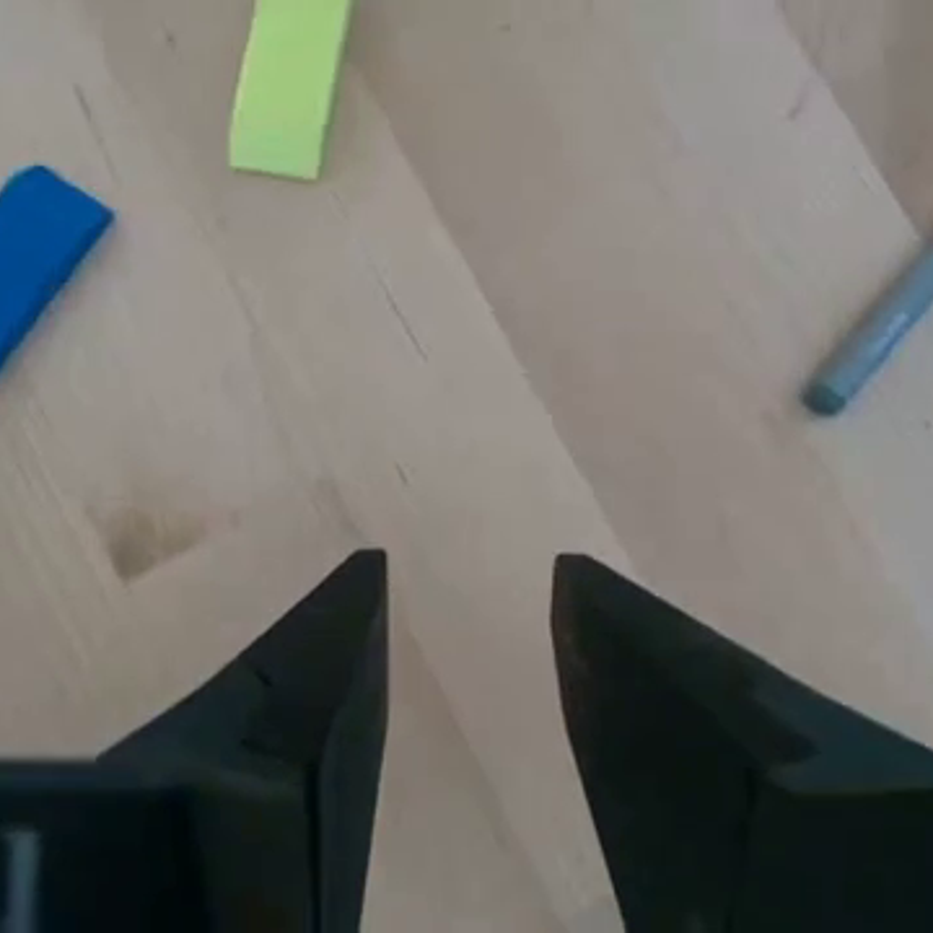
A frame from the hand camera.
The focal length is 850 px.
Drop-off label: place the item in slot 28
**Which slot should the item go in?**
The item should go in slot 28.

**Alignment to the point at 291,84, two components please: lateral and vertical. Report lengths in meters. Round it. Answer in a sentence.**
The horizontal and vertical correction to target the point at 291,84 is 0.03 metres left and 0.07 metres up.

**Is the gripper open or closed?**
The gripper is open, with a clear gap between its jaws.

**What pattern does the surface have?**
Diagonal wood grain with darker streaks

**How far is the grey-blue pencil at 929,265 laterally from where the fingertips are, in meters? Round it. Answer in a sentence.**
The horizontal offset in the image from the tool tip to the grey-blue pencil at 929,265 is 0.11 metres right.

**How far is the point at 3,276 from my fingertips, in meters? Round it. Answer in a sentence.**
The straight-line distance between the gripper tips and the point at 3,276 is 0.13 metres.

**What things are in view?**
A blue block-like object, a light green block-like object, a grey-blue pen-like stick and two dark gripper jaws are seen over a wooden surface.

